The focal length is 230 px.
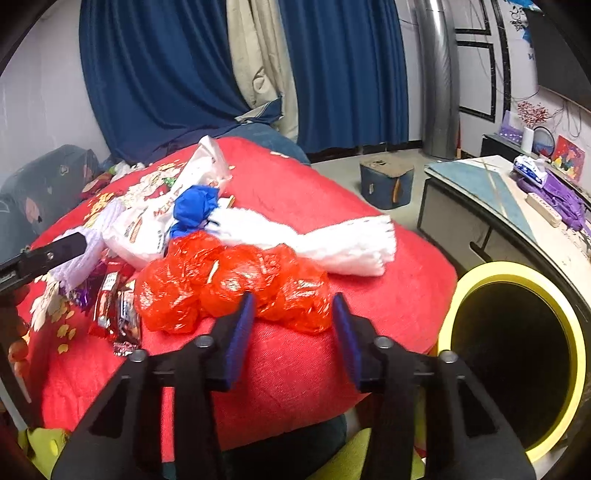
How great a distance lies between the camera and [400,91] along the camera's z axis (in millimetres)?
1586

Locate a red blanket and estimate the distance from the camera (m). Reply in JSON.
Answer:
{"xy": [303, 369], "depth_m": 0.120}

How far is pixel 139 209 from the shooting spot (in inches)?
7.29

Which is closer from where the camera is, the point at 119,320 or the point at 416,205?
the point at 119,320

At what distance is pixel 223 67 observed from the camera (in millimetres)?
1216

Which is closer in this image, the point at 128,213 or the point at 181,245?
the point at 181,245

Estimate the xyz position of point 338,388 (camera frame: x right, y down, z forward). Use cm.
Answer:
(2.6, 8.8, 11.3)

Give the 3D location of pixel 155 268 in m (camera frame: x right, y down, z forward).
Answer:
(-0.092, 0.017, 0.130)

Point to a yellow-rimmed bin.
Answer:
(576,347)

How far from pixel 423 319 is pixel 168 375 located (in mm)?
161

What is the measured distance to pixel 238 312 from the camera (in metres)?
0.10

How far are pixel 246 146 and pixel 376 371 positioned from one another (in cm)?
52.0

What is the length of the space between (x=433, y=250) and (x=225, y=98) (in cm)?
173.1

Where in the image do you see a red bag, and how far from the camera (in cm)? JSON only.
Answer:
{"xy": [229, 284], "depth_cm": 11.6}

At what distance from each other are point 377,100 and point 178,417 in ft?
7.33

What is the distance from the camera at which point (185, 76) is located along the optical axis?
1183 mm

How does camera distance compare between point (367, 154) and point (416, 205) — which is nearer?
point (416, 205)

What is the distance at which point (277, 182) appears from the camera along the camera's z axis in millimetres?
306

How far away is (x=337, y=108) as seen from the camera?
1.64 metres

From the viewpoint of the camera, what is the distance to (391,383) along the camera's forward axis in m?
0.06
